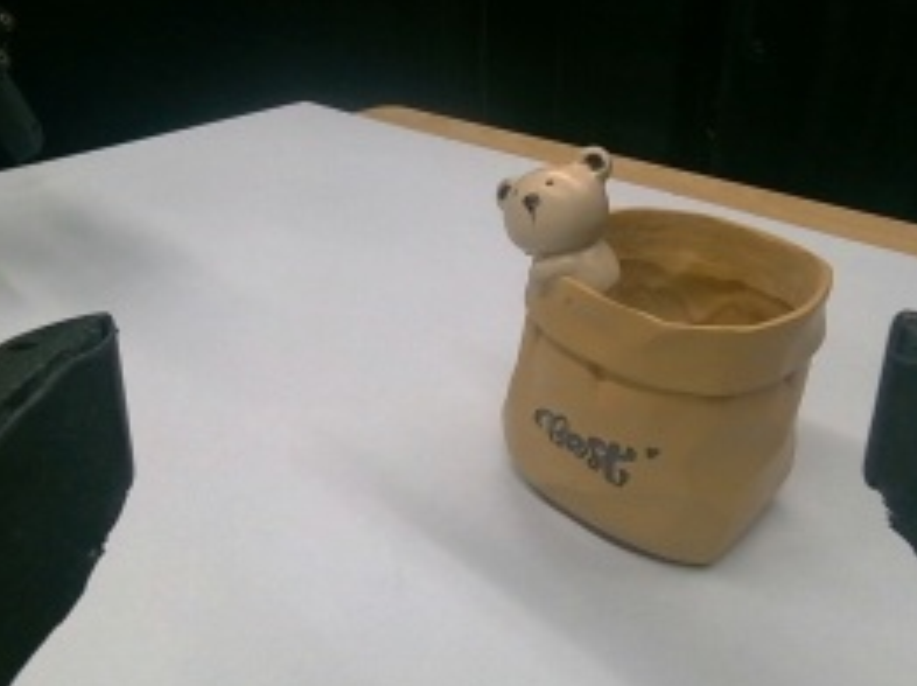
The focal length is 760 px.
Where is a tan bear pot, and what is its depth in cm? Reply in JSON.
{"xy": [666, 376], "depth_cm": 18.1}
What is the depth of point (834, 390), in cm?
27.9
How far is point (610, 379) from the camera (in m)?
0.19
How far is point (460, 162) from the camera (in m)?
0.54
